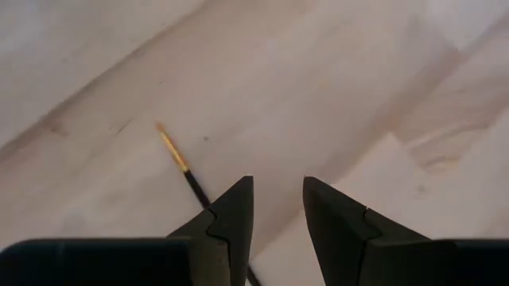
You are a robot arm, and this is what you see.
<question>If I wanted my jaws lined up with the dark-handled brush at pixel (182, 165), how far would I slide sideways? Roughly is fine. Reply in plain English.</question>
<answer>Roughly 53 mm left for the dark-handled brush at pixel (182, 165).</answer>
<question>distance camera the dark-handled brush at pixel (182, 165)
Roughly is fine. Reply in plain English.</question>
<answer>It's 148 mm away.</answer>
